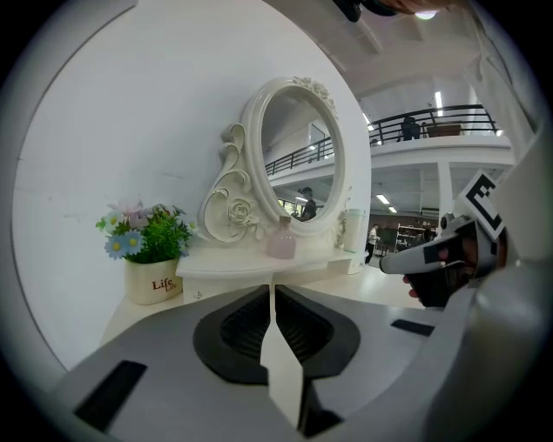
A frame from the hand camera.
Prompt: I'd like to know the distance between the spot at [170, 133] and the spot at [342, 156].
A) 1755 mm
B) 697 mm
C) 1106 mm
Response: B)

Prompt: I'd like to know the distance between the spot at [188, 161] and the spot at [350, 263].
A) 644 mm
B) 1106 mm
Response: A)

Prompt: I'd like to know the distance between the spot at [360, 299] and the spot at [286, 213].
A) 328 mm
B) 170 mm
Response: A)

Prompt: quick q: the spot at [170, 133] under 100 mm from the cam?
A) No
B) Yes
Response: A)

